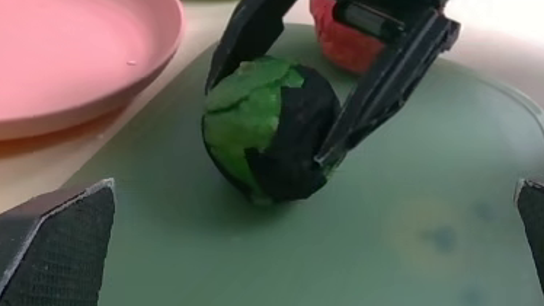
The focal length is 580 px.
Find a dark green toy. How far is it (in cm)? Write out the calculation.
Position in the image: (269, 114)
Edge pixels: (264, 203), (275, 58)
Size in the image = √((275 - 264)² + (203 - 58)²) = 145 px
Physical size ≈ 5.8 cm
Distance from the camera = focal length · physical size / size in the image = 580 · 5.8 / 145 = 23.2 cm
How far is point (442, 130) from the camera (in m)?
0.309
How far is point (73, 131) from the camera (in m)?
0.275
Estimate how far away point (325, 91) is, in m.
0.227
